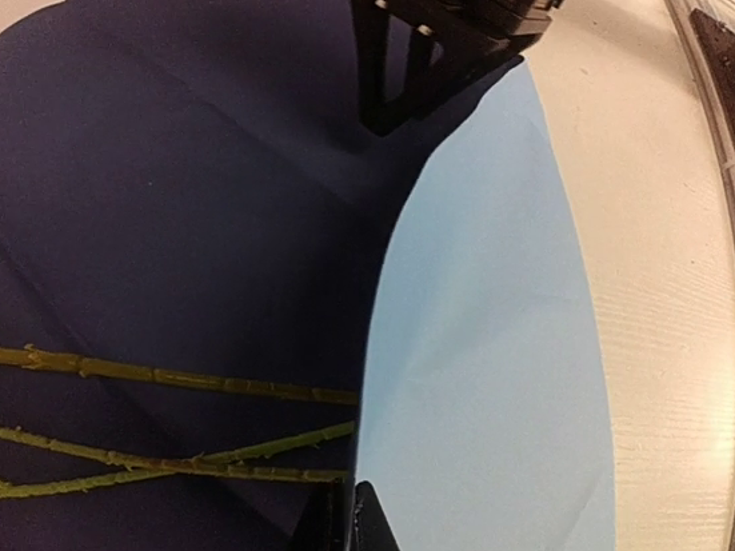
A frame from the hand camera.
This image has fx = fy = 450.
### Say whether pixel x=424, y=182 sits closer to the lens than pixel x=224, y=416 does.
no

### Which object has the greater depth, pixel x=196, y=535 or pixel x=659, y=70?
pixel x=659, y=70

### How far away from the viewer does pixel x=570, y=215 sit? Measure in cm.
23.4 cm

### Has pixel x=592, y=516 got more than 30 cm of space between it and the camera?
no

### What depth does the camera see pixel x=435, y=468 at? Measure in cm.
18.4 cm

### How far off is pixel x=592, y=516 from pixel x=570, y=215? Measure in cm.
15.9 cm

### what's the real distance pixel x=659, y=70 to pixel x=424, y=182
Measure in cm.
26.5 cm

